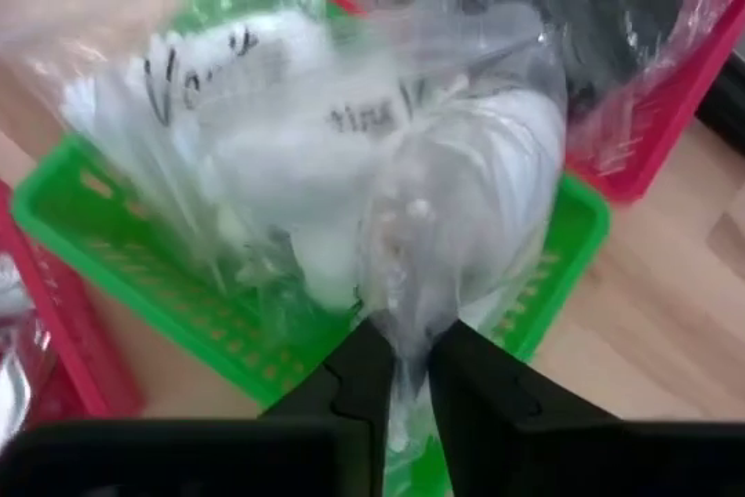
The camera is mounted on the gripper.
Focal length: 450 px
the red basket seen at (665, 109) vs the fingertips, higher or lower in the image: higher
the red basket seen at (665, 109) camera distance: 16 cm
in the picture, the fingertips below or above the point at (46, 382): above
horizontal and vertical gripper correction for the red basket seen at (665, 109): right 9 cm; up 5 cm
